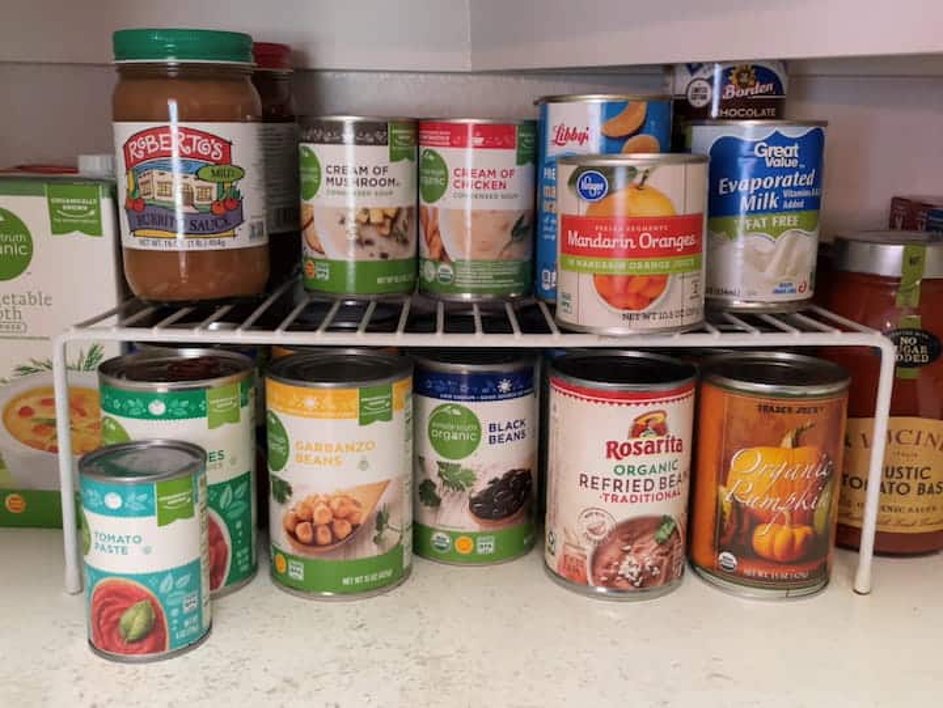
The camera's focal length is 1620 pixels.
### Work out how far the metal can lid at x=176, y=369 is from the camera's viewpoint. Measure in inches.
Approximately 32.6 inches.

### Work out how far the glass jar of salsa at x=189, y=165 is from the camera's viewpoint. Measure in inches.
Approximately 31.1 inches.

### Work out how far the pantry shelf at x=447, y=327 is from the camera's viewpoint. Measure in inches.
Approximately 33.8 inches.

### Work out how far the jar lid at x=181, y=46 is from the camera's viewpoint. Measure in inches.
Approximately 30.6 inches.

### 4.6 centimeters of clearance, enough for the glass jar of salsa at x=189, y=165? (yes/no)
No.

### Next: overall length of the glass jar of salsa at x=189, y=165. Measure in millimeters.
Approximately 133 millimeters.

